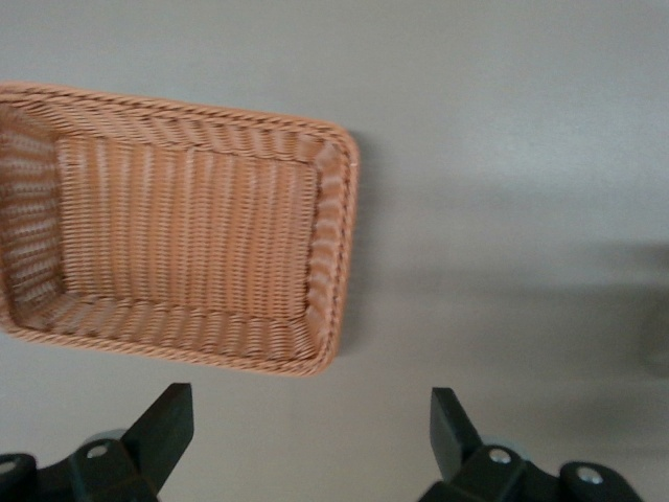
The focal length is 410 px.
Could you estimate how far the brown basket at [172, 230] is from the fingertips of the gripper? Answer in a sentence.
Right now, the brown basket at [172, 230] is 326 mm from the gripper tips.
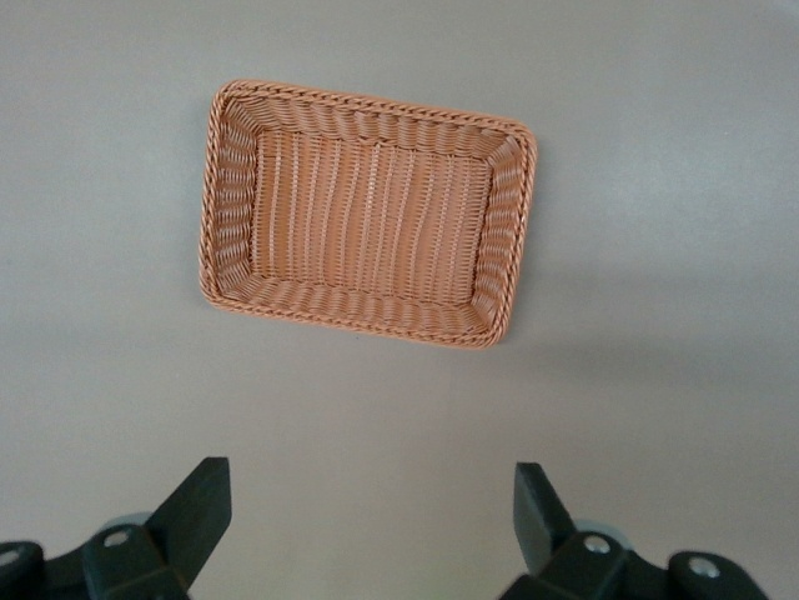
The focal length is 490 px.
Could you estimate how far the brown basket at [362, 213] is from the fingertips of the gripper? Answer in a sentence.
Right now, the brown basket at [362, 213] is 438 mm from the gripper tips.
